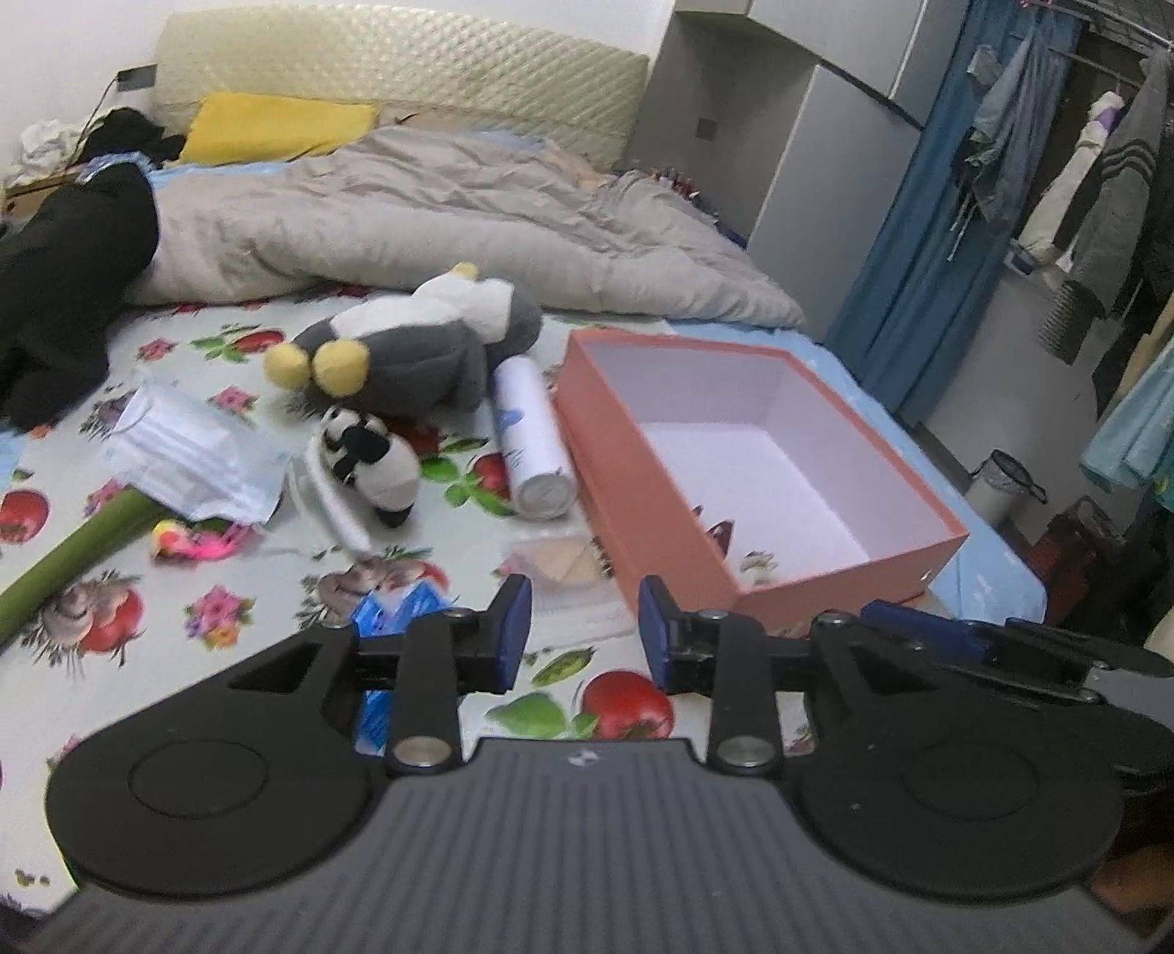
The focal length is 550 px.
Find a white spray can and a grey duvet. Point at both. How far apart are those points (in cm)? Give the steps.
White spray can: pixel (532, 441), depth: about 50.0 cm
Grey duvet: pixel (439, 219), depth: about 75.4 cm
Difference in the image plane: about 38.8 cm
Depth difference = 75.4 - 50.0 = 25.4 cm
Straight-line distance = sqrt(difference in the image plane^2 + depth difference^2) = sqrt(38.8^2 + 25.4^2) = 46.4 cm
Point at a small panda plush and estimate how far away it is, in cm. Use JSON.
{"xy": [370, 459], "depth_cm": 39.7}
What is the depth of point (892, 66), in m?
1.489
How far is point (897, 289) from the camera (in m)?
2.145
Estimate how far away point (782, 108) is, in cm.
166.9
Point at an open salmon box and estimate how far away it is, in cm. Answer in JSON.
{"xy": [748, 456], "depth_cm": 66.7}
